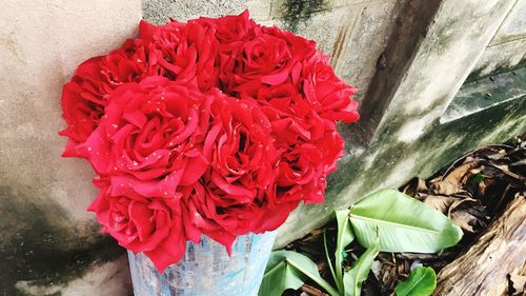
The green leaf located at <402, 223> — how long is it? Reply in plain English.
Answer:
The maximum extent of the green leaf located at <402, 223> is roughly 0.7 feet.
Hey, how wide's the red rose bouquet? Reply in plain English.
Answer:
The red rose bouquet has a width of 1.1 feet.
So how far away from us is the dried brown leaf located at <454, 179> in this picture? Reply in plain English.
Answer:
From the lens, the dried brown leaf located at <454, 179> is about 5.3 feet away.
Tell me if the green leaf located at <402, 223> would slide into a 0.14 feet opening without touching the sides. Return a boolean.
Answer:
false
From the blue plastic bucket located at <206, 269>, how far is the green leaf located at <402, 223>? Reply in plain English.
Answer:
A straight line from the blue plastic bucket located at <206, 269> to the green leaf located at <402, 223> would be 1.8 feet long.
